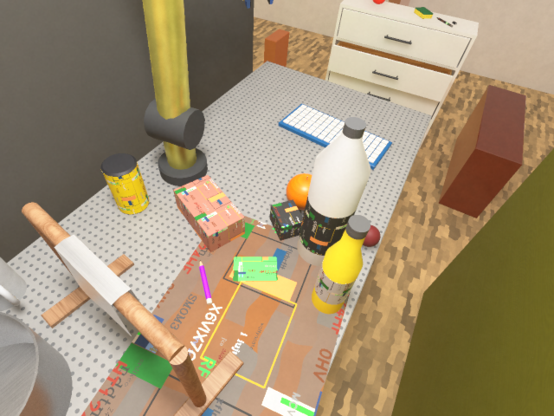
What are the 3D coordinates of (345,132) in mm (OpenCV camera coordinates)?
(96, -106, 462)

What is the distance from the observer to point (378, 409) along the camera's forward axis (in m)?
1.32

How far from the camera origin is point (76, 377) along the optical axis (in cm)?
50.9

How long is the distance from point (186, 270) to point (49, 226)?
276mm

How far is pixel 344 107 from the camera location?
105.2 cm

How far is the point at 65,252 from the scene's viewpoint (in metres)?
0.38

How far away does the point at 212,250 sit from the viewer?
0.67m

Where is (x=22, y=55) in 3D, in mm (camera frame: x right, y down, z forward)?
(-434, -261, 566)

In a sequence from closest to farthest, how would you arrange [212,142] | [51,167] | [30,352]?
[30,352], [51,167], [212,142]

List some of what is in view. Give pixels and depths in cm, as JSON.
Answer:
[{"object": "bottle", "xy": [334, 191], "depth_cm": 50.6}, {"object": "can", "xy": [125, 183], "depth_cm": 64.6}, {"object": "keyboard", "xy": [328, 130], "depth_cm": 94.0}, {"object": "box", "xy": [286, 219], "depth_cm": 68.0}]

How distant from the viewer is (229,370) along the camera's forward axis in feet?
1.70

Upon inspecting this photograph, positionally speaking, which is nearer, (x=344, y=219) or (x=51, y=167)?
(x=344, y=219)

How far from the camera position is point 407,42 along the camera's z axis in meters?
1.76

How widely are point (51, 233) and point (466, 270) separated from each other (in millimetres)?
1281

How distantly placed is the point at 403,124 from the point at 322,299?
26.86 inches

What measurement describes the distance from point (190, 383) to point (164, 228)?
1.253 ft

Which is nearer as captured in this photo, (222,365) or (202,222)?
(222,365)

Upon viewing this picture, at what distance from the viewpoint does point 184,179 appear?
763mm
